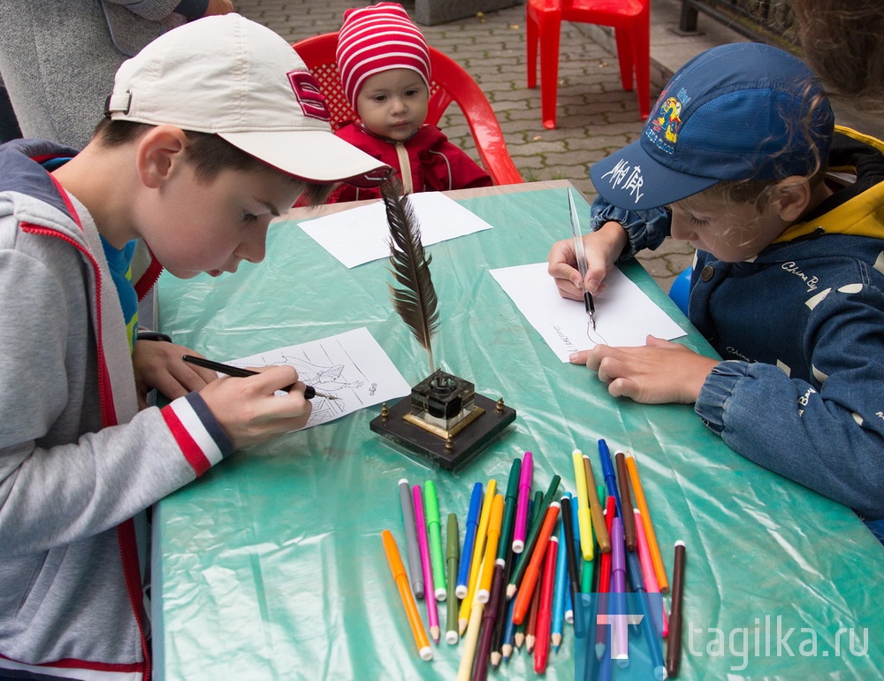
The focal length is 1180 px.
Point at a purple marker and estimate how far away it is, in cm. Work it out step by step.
Position in the image: (425, 562)
Edge pixels: (416, 485), (436, 642)
Span in pixels = sqrt((436 - 416)^2 + (642 - 485)^2) = 158 px
Actual span ≈ 12.4 cm
Distance = focal length * actual span / span in pixels = 1180 * 12.4 / 158 = 92.6 cm
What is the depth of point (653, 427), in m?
1.078
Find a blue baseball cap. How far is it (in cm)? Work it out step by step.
Position in the image: (722, 127)
Edge pixels: (593, 184), (819, 85)
Span in pixels = sqrt((819 - 593)^2 + (184 - 85)^2) = 247 px
Actual span ≈ 22.5 cm
Distance = focal length * actual span / span in pixels = 1180 * 22.5 / 247 = 107.5 cm
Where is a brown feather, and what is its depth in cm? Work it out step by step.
Position in the image: (409, 269)
Edge pixels: (392, 179), (432, 371)
Span in pixels = sqrt((432 - 392)^2 + (371 - 179)^2) = 196 px
Actual span ≈ 17.8 cm
Distance = focal length * actual span / span in pixels = 1180 * 17.8 / 196 = 107.2 cm
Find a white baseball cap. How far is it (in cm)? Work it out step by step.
Position in the image: (238, 95)
Edge pixels: (134, 56), (384, 164)
Span in pixels = sqrt((384 - 134)^2 + (164 - 56)^2) = 272 px
Actual span ≈ 22.6 cm
Distance = focal length * actual span / span in pixels = 1180 * 22.6 / 272 = 98.0 cm
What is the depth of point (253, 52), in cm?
97.9
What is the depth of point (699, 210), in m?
1.137
